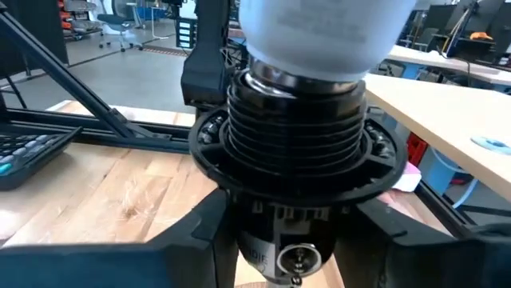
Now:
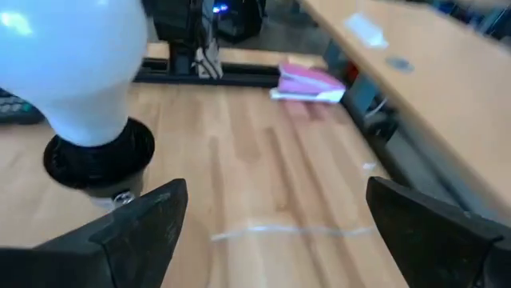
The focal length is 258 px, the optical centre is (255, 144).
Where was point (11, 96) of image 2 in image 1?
out of view
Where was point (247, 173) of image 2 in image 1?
out of view
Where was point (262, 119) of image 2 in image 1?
hidden
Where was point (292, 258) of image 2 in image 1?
out of view
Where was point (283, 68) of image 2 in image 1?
hidden
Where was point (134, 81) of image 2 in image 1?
[151, 149]
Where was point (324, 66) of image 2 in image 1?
hidden
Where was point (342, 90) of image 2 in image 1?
[416, 174]
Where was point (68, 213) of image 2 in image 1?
out of view
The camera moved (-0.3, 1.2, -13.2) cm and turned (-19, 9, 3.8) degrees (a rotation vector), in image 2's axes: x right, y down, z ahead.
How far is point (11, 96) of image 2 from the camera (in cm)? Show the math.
In image 1: out of view, so can't triangulate
Estimated depth: about 40.2 cm
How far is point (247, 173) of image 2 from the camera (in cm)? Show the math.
In image 1: out of view, so can't triangulate
Estimated depth: about 40.8 cm
